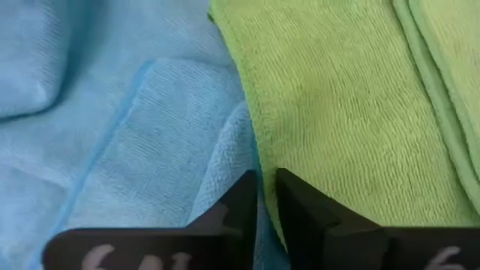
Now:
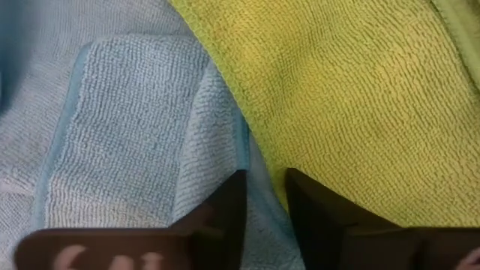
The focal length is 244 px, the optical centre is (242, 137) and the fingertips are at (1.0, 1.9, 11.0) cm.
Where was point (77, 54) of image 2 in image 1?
[138, 68]
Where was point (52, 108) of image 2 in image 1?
[100, 111]
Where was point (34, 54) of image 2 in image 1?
[96, 60]
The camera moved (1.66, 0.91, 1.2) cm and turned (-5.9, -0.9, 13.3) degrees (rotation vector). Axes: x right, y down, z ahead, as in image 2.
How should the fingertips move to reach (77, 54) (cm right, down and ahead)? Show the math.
Same point in image 1: (138, 68)
Lens distortion: small
Corrected for the turn = (138, 68) rotated by (5.9, 0.9, -13.3) degrees = (123, 67)
Shift in x = 123 - 77 = 46 px
Pixels from centre = 123 - 242 = -119 px
Depth = (focal length * move right - pixels from centre * move ahead) / shift = (244 * 1.66 - (-119) * 1.2) / 46 = (405.04 - (-142.8)) / 46 = 547.84 / 46 = 11.9 cm
Right of the camera ≈ -8.2 cm
Down from the camera ≈ -4.1 cm
From the fingertips = (right, down, depth) - fingertips = (-8.2, -4.1, 11.9) - (1.0, 1.9, 11.0) = (-9.2, -6.0, 0.9) cm
Between the fingers? no
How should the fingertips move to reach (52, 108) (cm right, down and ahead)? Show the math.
Same point in image 1: (100, 111)
Lens distortion: small
Corrected for the turn = (100, 111) rotated by (5.9, 0.9, -13.3) degrees = (99, 119)
Shift in x = 99 - 52 = 47 px
Pixels from centre = 99 - 242 = -143 px
Depth = (focal length * move right - pixels from centre * move ahead) / shift = (244 * 1.66 - (-143) * 1.2) / 47 = (405.04 - (-171.6)) / 47 = 576.64 / 47 = 12.3 cm
Right of the camera = (x - centre x) * depth / focal length = (52 - 242) * 12.3 / 244 = -9.6 cm
Down from the camera = (y - centre y) * depth / focal length = (108 - 137) * 12.3 / 244 = -1.5 cm
From the fingertips = (right, down, depth) - fingertips = (-9.6, -1.5, 12.3) - (1.0, 1.9, 11.0) = (-10.6, -3.4, 1.3) cm
Between the fingers? no
